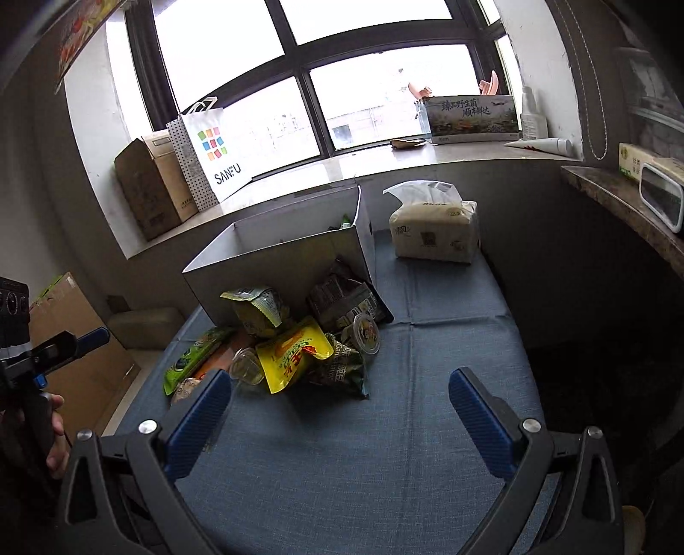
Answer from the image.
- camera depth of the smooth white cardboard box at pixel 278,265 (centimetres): 34.6
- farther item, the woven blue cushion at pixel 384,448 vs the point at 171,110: point at 171,110
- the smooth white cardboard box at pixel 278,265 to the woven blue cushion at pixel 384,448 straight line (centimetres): 25.7
